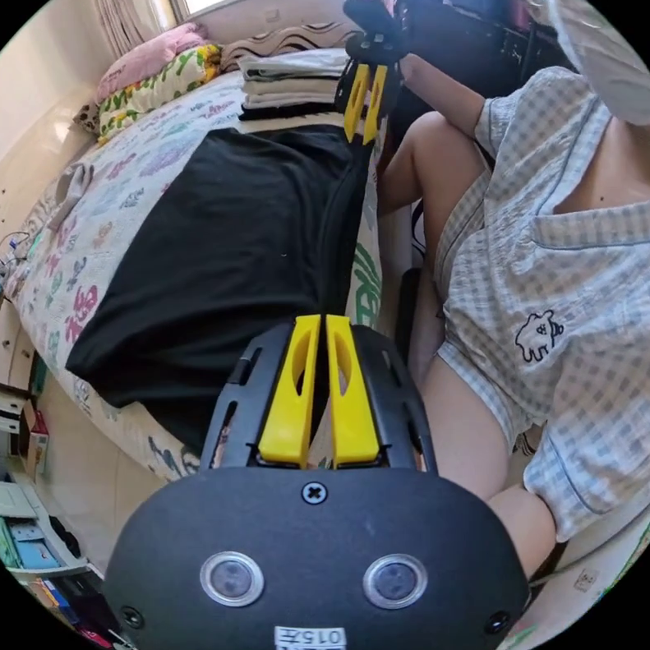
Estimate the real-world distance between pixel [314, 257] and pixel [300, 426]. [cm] 23.5
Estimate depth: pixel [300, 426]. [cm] 6.9
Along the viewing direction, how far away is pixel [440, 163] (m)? 0.455
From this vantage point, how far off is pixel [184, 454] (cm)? 19.6
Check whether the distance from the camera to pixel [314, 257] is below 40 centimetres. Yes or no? yes
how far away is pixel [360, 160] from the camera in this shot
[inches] 13.8
